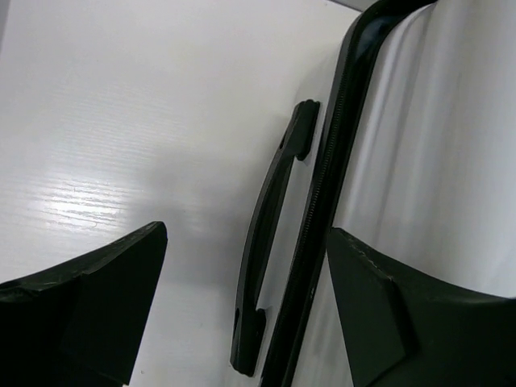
Question: How much farther into the scene does the spot at [99, 113] lie than the white shell at [436, 161]? (Unit: inches) Round it. Format: JSON
Answer: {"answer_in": 6}

Question: How much farther into the scene does the spot at [178, 287] lie than the spot at [376, 267]? (Unit: inches) Round it. Format: JSON
Answer: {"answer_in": 8}

Question: How much farther into the scene does the spot at [212, 54] lie than the spot at [449, 104]? (Unit: inches) Round it. Format: JSON
Answer: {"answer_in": 7}

Question: If you stretched a string from the spot at [449, 104] straight to the white shell at [436, 161], how long would it be? (Unit: inches) Round it. Format: JSON
Answer: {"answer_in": 1}

Question: How far apart, point to point, are the spot at [376, 267] and the spot at [311, 84]? (Unit: inches) Round it. Format: JSON
Answer: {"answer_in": 11}

